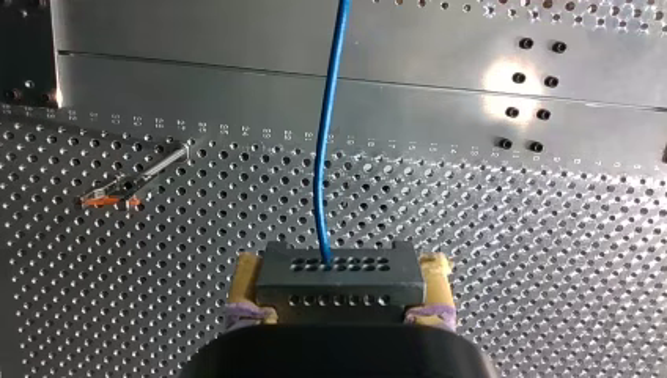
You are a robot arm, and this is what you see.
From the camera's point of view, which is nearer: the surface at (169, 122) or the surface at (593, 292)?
The closer one is the surface at (169, 122).
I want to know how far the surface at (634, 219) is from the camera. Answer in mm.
Close to 474 millimetres.
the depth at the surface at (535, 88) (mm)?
Approximately 433 millimetres.
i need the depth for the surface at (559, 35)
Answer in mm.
I'd say 420 millimetres.
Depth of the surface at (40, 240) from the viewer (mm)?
I'd say 467 millimetres.
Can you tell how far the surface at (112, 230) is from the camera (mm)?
The camera is 467 millimetres from the surface at (112, 230).
